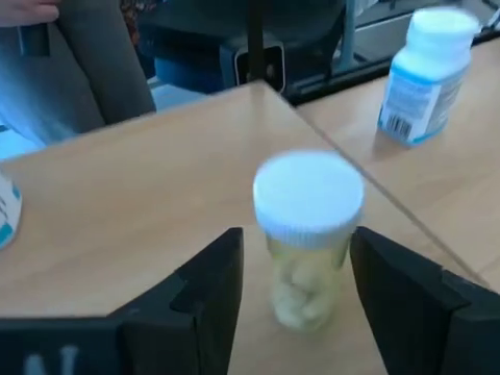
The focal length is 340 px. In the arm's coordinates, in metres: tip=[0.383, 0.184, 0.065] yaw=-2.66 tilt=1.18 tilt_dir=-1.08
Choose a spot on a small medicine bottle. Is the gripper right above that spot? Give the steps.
Small medicine bottle: pixel (308, 191)
Where the gripper would land: (303, 242)
Offset right in the image ≈ -0.001 m
Offset up in the image ≈ -0.006 m (measured in the arm's xy plane; from this camera angle, the point appears above the landing spot)
Image right, in the arm's axes = (cos(yaw), sin(yaw)) = (cos(-2.66), sin(-2.66)) = (-0.886, -0.463)
Image up, in the arm's axes = (-sin(yaw), cos(yaw)) = (0.463, -0.886)
Move = offset right × image right + offset up × image up = -0.001 × (-0.886, -0.463) + (-0.006) × (0.463, -0.886) = (-0.002, 0.006) m
New position = tip + move = (0.383, 0.184) + (-0.002, 0.006) = (0.381, 0.190) m
Length of the move = √((-0.002)² + 0.006²) = 0.006 m
Lined up (within 0.02 m)? 0.006 < 0.02, so yes
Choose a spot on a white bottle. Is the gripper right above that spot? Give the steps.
White bottle: pixel (431, 61)
Where the gripper would land: (303, 242)
Offset right in the image ≈ 0.090 m
Offset up in the image ≈ 0.140 m
Image right, in the arm's axes = (cos(yaw), sin(yaw)) = (cos(-2.66), sin(-2.66)) = (-0.886, -0.463)
Image up, in the arm's axes = (-sin(yaw), cos(yaw)) = (0.463, -0.886)
Move = offset right × image right + offset up × image up = 0.090 × (-0.886, -0.463) + 0.140 × (0.463, -0.886) = (-0.015, -0.166) m
New position = tip + move = (0.383, 0.184) + (-0.015, -0.166) = (0.368, 0.018) m
Length of the move = √((-0.015)² + (-0.166)²) = 0.167 m
Lined up (within 0.02 m)? 0.167 ≥ 0.02, so no
